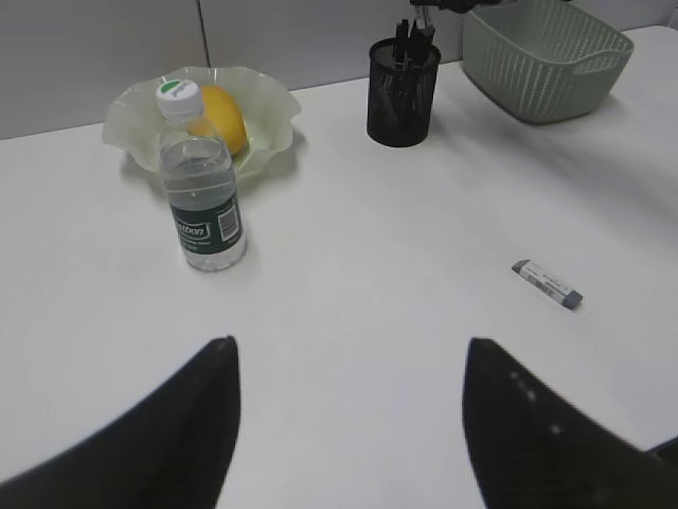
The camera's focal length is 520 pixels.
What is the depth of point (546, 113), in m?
0.656
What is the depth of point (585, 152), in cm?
63.1
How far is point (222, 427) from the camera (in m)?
0.106
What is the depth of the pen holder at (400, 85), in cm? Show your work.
Real size ≈ 9.8 cm
Edge pixels: (390, 145), (404, 59)
Size in pixels = √((404 − 390)² + (145 − 59)²) = 87 px
Distance = focal length × real size ÷ size in pixels = 520 × 9.8 ÷ 87 = 58.6 cm
